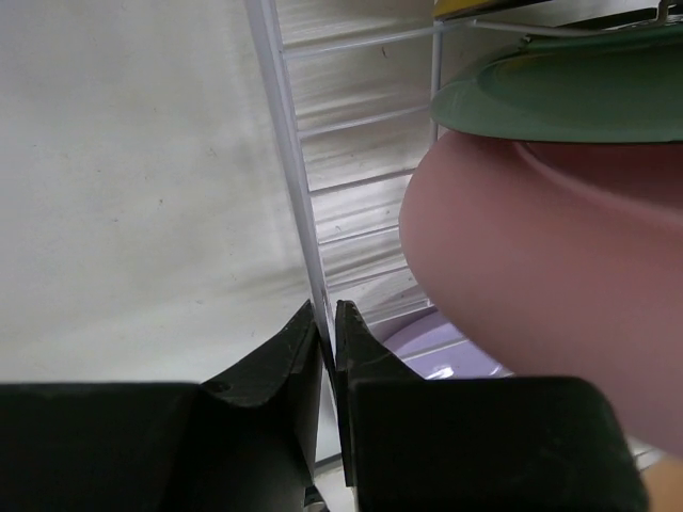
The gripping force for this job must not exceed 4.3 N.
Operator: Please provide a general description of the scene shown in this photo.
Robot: Two dark gripper fingers are positioned at a white wire rack standing on a pale surface. Rounded pink and green items, which appear to be dishes, are on the right, with a shiny purple item lower down behind the wires.
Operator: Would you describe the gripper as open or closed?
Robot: Closed, around a wire
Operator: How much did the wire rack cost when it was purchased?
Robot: The purchase price of the rack cannot be determined from the photo.
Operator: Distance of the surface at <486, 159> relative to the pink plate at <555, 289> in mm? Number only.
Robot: 48
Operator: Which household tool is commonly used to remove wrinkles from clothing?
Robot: An iron
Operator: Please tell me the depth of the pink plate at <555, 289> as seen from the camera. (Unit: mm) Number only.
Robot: 95
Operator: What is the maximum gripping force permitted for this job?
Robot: 4.3 N
